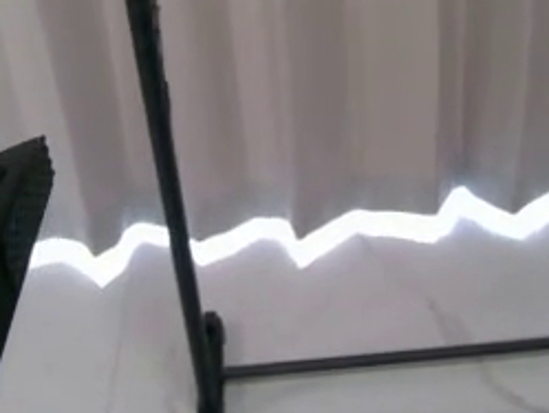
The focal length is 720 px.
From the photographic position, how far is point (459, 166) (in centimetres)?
142.8

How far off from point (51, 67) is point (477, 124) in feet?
2.600

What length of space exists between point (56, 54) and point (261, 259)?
511 mm

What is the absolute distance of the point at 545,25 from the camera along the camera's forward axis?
4.151 ft

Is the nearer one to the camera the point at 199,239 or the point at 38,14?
the point at 38,14

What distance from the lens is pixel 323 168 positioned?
1.386m

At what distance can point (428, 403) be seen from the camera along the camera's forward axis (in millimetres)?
1031

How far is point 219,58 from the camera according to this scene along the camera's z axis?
1289mm

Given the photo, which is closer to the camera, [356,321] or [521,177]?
[356,321]

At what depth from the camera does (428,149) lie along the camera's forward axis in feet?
4.446

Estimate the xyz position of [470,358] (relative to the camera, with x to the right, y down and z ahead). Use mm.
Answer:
(295, 231, 1094)

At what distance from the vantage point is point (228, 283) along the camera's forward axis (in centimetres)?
127.3

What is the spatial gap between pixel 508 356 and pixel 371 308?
228 millimetres

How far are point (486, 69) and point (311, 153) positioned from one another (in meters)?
0.355

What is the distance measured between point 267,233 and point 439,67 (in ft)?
1.459

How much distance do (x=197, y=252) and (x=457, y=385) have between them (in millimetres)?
535

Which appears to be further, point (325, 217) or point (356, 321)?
point (325, 217)

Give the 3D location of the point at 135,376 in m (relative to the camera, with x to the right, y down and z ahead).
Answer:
(-0.213, 0.260, 1.098)

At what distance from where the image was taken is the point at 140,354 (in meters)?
1.134

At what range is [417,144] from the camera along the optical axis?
135.5 cm

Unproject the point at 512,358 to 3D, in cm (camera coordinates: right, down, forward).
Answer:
(35.6, 23.0, 108.9)
